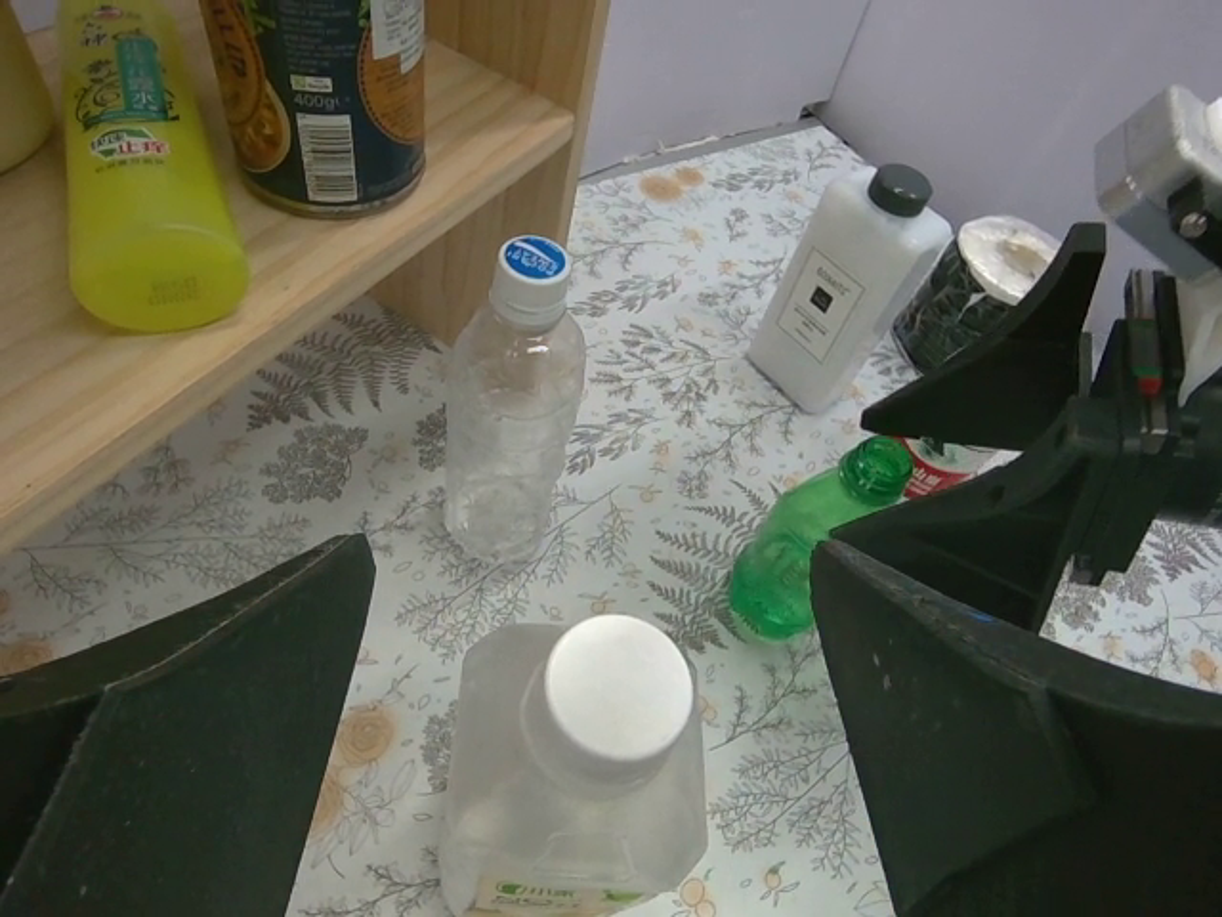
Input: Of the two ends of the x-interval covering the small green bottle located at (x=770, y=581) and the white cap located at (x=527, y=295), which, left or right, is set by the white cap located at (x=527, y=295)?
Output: Left.
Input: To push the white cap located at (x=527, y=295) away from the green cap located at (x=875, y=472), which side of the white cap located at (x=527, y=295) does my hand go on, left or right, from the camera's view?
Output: Right.
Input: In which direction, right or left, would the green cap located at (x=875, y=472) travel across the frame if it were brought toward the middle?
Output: Left.
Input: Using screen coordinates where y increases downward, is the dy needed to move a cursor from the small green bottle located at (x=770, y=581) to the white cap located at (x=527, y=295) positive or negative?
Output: Negative.
